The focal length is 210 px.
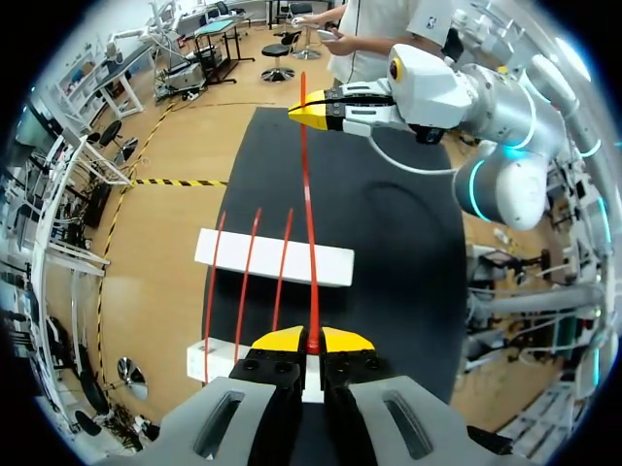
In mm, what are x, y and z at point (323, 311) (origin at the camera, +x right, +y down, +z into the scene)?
(16, 154, 426)

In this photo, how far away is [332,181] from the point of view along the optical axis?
507mm

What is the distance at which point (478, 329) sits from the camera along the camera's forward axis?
927mm

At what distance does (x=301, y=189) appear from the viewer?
1.615 ft

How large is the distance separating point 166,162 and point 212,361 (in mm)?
1747

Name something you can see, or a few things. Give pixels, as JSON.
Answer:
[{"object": "red tape", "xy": [309, 233]}]

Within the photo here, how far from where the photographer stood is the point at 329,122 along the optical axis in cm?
19.9

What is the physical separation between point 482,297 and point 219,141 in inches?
87.73

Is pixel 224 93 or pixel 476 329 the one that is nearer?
pixel 476 329

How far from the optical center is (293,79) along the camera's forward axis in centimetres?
171.4

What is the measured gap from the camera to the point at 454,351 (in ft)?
1.370

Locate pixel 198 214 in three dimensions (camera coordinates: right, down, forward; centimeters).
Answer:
(-80.0, -17.8, 124.3)

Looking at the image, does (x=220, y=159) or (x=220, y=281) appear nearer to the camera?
(x=220, y=281)

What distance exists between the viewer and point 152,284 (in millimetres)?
1082

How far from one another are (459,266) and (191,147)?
75.24 inches

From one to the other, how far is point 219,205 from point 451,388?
153.4 cm

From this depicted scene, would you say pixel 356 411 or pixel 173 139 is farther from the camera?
pixel 173 139

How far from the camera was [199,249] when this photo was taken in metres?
0.325
